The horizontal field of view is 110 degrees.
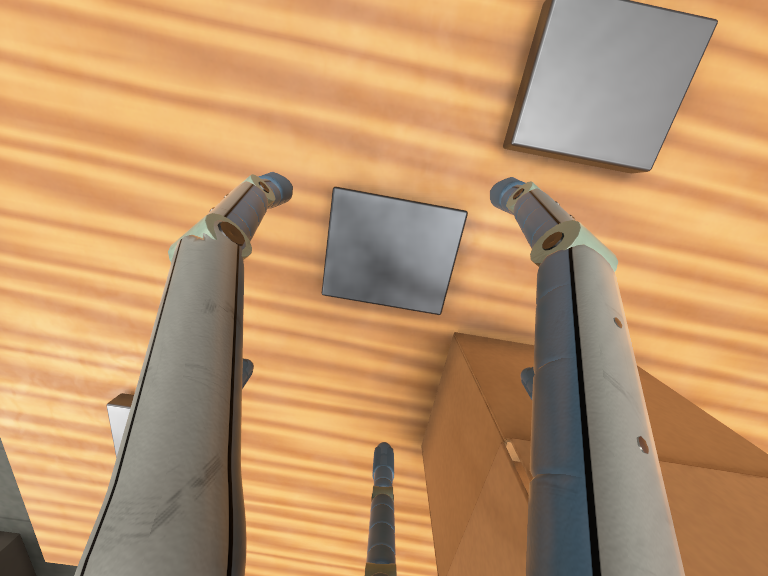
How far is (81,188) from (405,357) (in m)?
0.386

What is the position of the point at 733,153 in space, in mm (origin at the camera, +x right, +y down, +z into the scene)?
(328, -126, 254)

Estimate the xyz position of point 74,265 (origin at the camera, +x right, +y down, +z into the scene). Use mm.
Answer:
(-345, -25, 302)

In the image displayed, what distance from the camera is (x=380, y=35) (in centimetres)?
23.1

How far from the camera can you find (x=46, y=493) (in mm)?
421

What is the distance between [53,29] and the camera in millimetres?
234

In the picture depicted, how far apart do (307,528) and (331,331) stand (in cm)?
35.8

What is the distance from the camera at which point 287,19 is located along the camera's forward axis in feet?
0.752

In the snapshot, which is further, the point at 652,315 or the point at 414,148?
the point at 652,315

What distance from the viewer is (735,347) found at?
1.044 feet

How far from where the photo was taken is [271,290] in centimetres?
30.7

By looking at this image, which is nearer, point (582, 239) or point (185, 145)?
point (582, 239)

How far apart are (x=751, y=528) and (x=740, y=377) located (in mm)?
305

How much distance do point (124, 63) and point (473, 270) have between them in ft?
1.242

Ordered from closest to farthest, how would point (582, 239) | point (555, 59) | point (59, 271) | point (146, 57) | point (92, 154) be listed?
1. point (582, 239)
2. point (555, 59)
3. point (146, 57)
4. point (92, 154)
5. point (59, 271)

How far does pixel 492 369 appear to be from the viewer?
0.254 metres

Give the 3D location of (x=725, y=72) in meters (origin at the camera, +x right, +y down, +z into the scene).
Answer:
(0.296, -0.187, 0.235)

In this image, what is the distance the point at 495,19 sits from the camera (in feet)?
0.743

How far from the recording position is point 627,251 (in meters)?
0.285

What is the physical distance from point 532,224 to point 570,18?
245 mm

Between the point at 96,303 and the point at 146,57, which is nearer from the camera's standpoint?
the point at 146,57

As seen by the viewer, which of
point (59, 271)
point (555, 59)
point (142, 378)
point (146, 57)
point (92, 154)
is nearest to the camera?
point (142, 378)

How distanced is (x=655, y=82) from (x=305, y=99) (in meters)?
0.293
